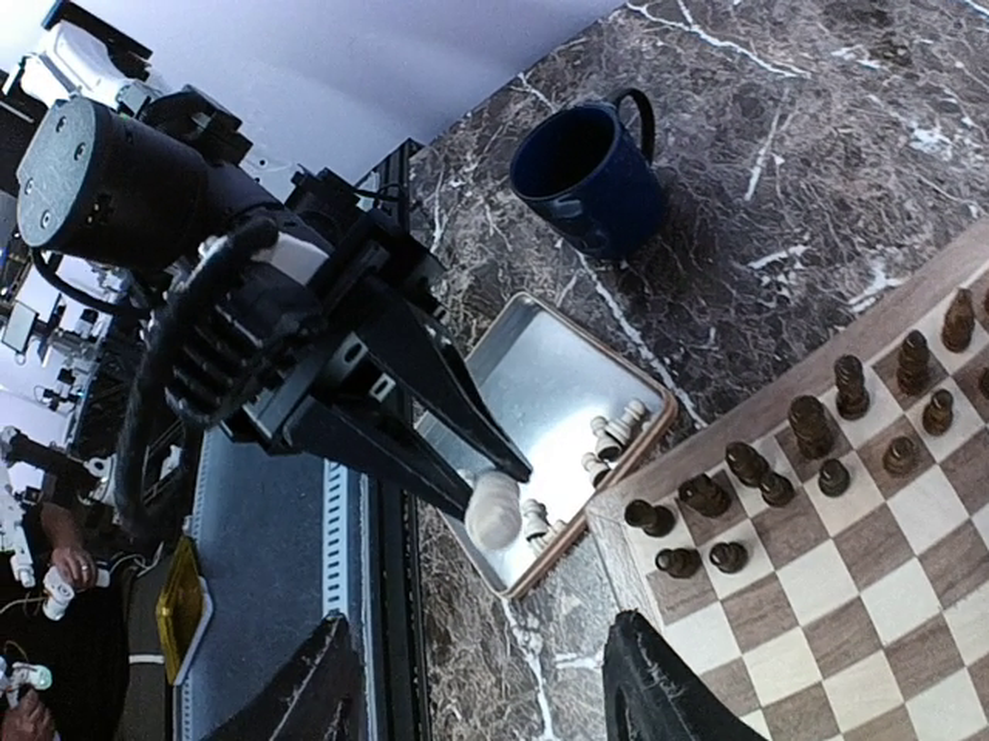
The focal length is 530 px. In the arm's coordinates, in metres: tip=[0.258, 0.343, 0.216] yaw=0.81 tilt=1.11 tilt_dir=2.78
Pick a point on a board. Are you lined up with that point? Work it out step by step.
Board: at (850, 632)
Spot straight below the gripper: (717, 627)
Offset right in the picture ≈ 0.063 m
Offset up in the picture ≈ -0.014 m
Picture right, in the arm's axes = (cos(yaw), sin(yaw)) = (cos(0.81), sin(0.81)) = (0.689, 0.724)
Picture up, in the arm's axes = (-sin(yaw), cos(yaw)) = (-0.724, 0.689)
Move = offset right × picture right + offset up × picture up = 0.063 × (0.689, 0.724) + (-0.014) × (-0.724, 0.689) = (0.054, 0.036) m
Target = tip + move = (0.258, 0.343) + (0.054, 0.036) = (0.312, 0.379) m
Length of the move = √(0.054² + 0.036²) = 0.065 m
Lined up (within 0.02 m)? 0.065 ≥ 0.02, so no
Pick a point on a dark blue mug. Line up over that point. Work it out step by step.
Dark blue mug: at (592, 142)
Spot straight below the gripper: (717, 627)
Offset right in the picture ≈ -0.010 m
Offset up in the picture ≈ 0.325 m
Picture right, in the arm's axes = (cos(yaw), sin(yaw)) = (cos(0.81), sin(0.81)) = (0.689, 0.724)
Picture up, in the arm's axes = (-sin(yaw), cos(yaw)) = (-0.724, 0.689)
Move = offset right × picture right + offset up × picture up = -0.010 × (0.689, 0.724) + 0.325 × (-0.724, 0.689) = (-0.242, 0.217) m
Target = tip + move = (0.258, 0.343) + (-0.242, 0.217) = (0.016, 0.560) m
Length of the move = √((-0.242)² + 0.217²) = 0.325 m
Lined up before moving (within 0.02 m)? 0.325 ≥ 0.02, so no
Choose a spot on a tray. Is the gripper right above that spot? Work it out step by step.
Tray: at (544, 374)
Spot straight below the gripper: (717, 627)
Offset right in the picture ≈ -0.104 m
Offset up in the picture ≈ 0.187 m
Picture right, in the arm's axes = (cos(yaw), sin(yaw)) = (cos(0.81), sin(0.81)) = (0.689, 0.724)
Picture up, in the arm's axes = (-sin(yaw), cos(yaw)) = (-0.724, 0.689)
Move = offset right × picture right + offset up × picture up = -0.104 × (0.689, 0.724) + 0.187 × (-0.724, 0.689) = (-0.207, 0.054) m
Target = tip + move = (0.258, 0.343) + (-0.207, 0.054) = (0.051, 0.397) m
Length of the move = √((-0.207)² + 0.054²) = 0.214 m
Lined up (within 0.02 m)? 0.214 ≥ 0.02, so no
